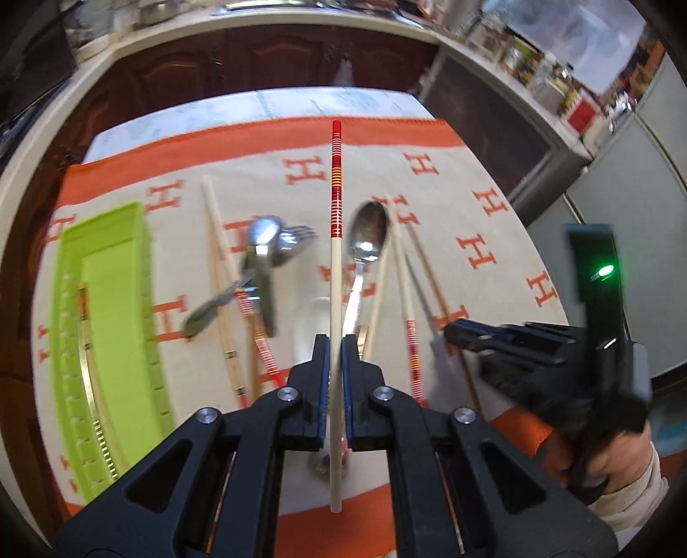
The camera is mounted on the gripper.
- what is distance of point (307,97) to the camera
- ~15.6 in
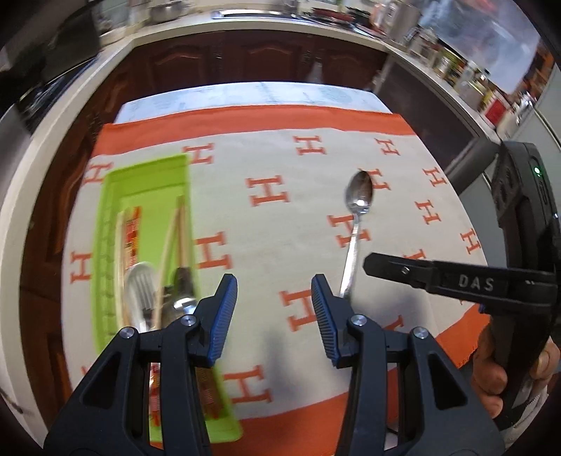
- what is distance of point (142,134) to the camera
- ~11.8 in
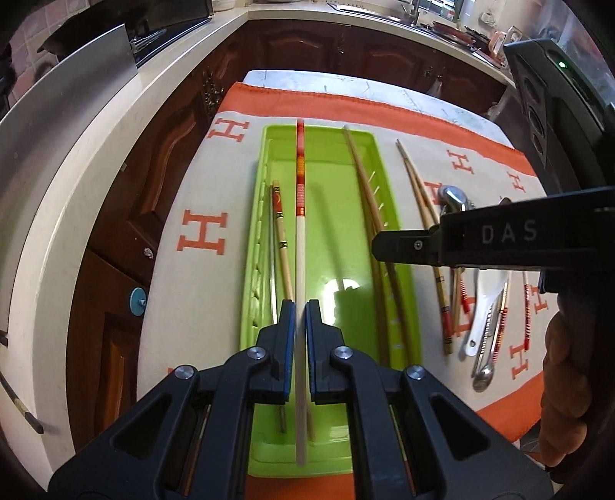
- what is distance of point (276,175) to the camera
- ~9.6 in
